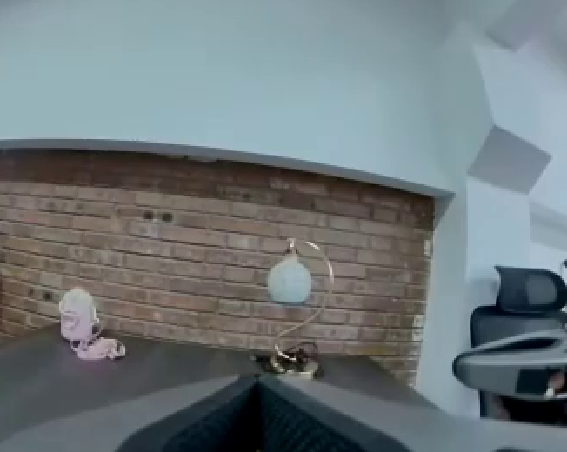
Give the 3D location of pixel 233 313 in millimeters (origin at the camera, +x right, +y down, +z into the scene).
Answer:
(-174, 311, 883)

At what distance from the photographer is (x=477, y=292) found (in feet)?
2.778

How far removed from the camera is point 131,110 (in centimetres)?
78.7

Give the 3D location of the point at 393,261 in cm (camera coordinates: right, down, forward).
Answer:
(44.6, 13.9, 101.7)

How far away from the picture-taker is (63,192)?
835mm

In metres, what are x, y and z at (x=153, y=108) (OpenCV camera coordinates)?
(-0.434, -0.410, 0.801)

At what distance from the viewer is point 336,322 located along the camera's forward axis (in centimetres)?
94.2

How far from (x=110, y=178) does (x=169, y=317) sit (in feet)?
1.888

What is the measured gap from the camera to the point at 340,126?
2.965ft

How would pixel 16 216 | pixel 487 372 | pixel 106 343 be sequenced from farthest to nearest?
pixel 16 216, pixel 106 343, pixel 487 372

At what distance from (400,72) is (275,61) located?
530mm

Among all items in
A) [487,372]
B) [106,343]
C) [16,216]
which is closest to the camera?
[487,372]

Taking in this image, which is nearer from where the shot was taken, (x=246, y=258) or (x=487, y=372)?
(x=487, y=372)

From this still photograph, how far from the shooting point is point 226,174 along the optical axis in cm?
95.4

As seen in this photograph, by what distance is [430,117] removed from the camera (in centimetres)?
99.0

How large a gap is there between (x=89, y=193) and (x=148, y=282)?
42.3cm

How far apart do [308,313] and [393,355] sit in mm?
414

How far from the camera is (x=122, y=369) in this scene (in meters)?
0.541

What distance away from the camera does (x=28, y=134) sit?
708mm

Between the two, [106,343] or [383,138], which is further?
[383,138]

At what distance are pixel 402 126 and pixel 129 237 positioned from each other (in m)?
1.107

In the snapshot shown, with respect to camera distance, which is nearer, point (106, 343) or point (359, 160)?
point (106, 343)

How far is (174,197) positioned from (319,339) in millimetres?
752
